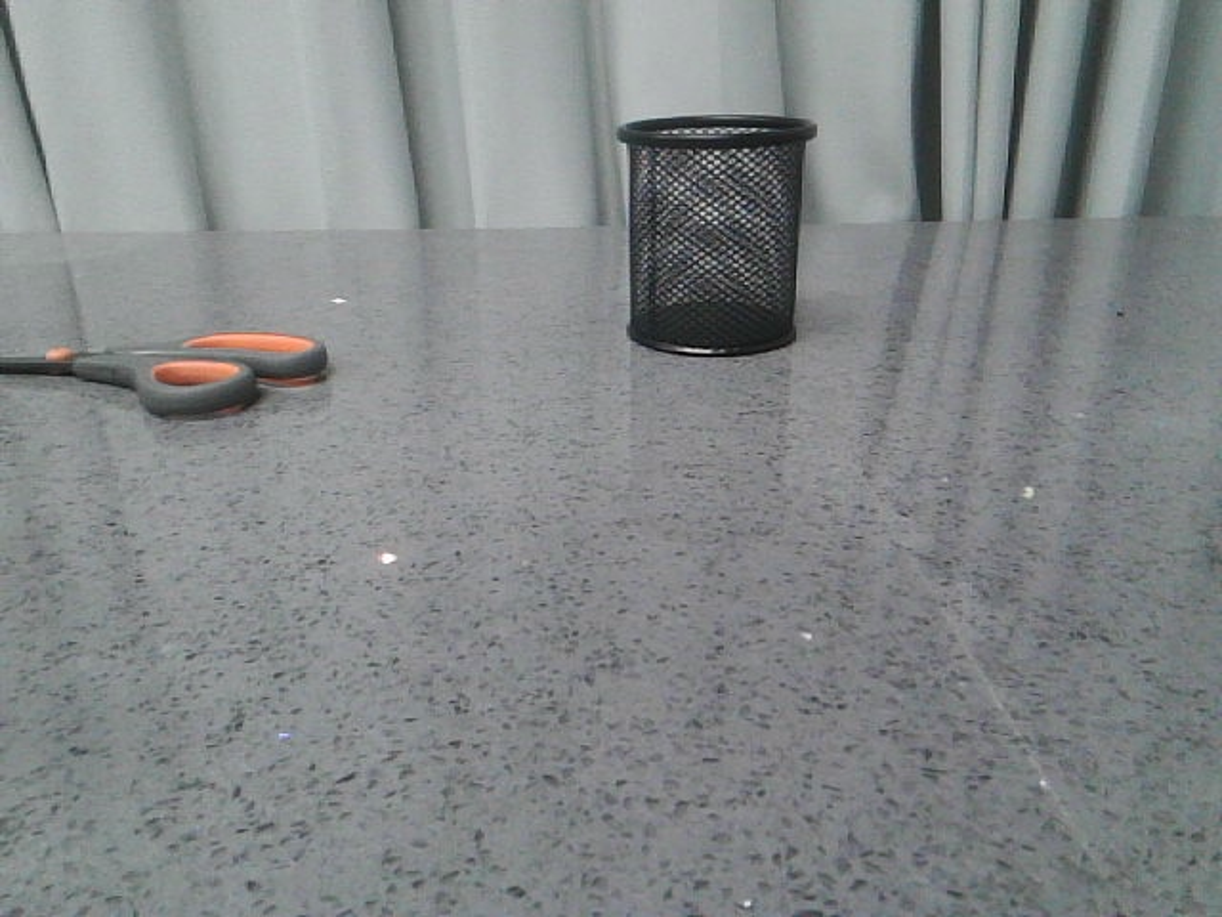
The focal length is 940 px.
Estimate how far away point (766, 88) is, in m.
0.67
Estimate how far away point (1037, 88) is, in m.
0.70
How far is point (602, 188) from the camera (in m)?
0.75
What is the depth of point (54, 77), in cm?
65.6
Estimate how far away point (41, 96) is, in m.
0.67
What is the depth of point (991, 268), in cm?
75.0
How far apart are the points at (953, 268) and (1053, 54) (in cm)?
16.4
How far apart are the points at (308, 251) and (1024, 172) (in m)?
0.56
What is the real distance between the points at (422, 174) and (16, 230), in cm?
30.7
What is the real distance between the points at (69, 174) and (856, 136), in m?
0.58
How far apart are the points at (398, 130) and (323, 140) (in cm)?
5.4
